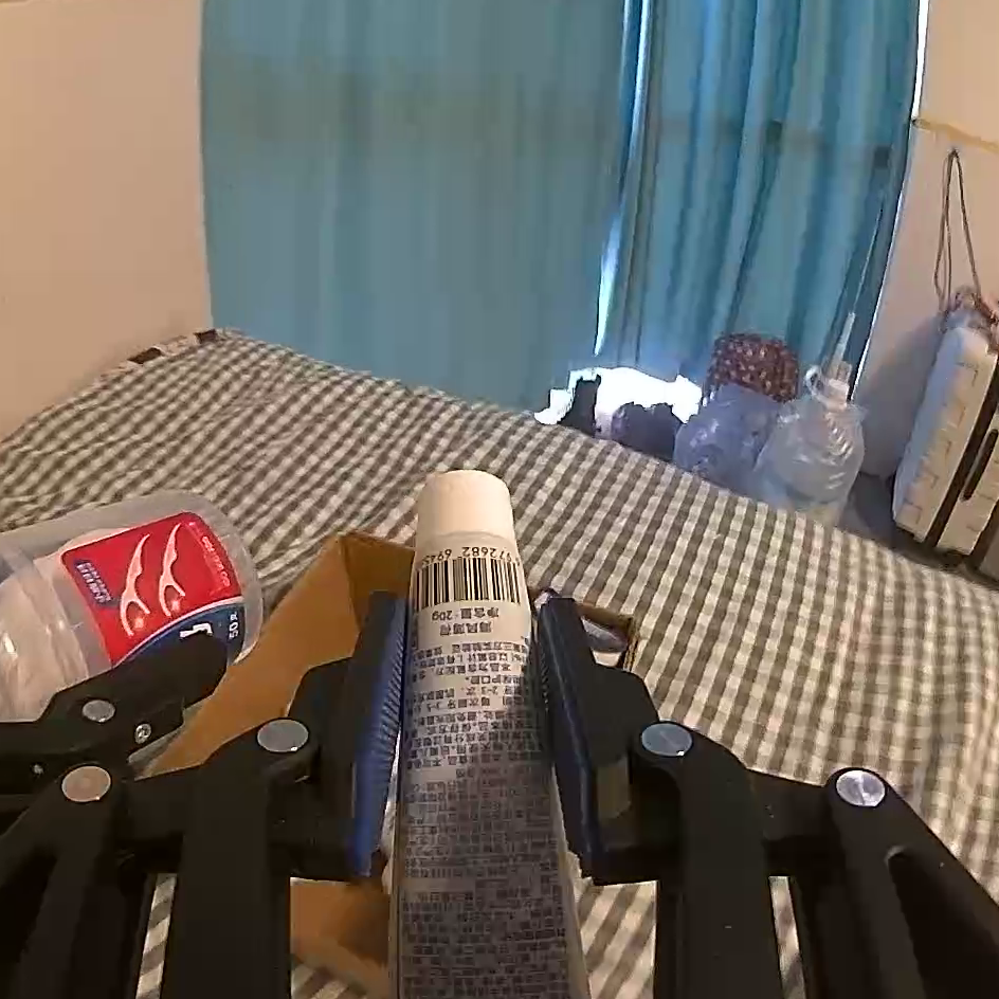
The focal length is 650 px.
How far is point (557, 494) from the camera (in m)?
0.556
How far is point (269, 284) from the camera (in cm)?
99.2
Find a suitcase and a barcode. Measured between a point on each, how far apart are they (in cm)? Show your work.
Suitcase: pixel (981, 391), depth ≈ 125.2 cm
Barcode: pixel (447, 577), depth ≈ 11.9 cm
Difference across the image ≈ 127.0 cm
Depth difference = 125.2 − 11.9 = 113.3 cm
Total distance = √(difference across the image² + depth difference²) = √(127.0² + 113.3²) = 170.2 cm
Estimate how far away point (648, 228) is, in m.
2.067
